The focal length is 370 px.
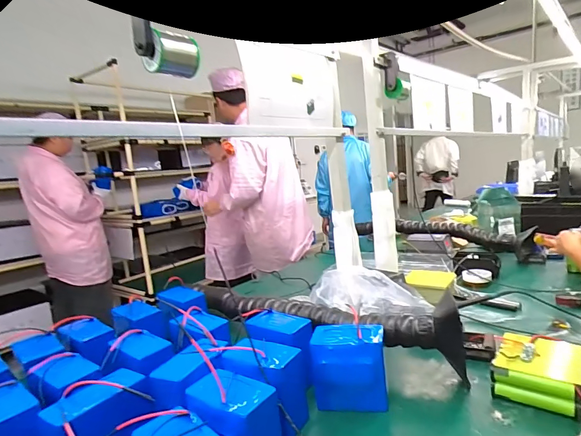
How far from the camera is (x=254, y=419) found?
542 millimetres

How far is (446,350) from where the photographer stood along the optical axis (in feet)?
2.36

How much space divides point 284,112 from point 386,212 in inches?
20.71

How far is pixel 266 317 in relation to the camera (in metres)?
0.85

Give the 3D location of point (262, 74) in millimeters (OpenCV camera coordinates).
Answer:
(-58, -314, 812)

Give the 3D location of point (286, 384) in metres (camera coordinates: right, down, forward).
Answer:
(-0.004, 0.294, 0.653)

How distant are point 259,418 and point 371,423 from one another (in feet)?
0.85

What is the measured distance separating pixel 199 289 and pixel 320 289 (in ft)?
1.75

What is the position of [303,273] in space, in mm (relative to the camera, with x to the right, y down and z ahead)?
(84, 331, 2197)

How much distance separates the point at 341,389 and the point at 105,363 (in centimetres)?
46.2

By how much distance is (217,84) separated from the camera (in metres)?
2.08

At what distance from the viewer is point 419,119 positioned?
1.38 meters

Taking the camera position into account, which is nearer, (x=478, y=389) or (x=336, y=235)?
(x=478, y=389)

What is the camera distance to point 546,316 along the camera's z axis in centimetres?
92.9

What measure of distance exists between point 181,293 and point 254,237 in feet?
3.40

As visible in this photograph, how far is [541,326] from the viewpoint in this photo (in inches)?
35.65

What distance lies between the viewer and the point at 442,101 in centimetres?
149.2

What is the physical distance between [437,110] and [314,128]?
2.601 feet

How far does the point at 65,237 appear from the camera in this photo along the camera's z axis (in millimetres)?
2435

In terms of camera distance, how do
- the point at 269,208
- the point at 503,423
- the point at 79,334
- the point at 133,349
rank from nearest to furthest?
the point at 503,423
the point at 133,349
the point at 79,334
the point at 269,208

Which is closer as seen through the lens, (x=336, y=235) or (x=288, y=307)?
(x=288, y=307)

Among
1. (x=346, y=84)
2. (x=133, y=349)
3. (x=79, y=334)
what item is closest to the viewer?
(x=133, y=349)

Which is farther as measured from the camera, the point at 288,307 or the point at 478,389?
the point at 288,307
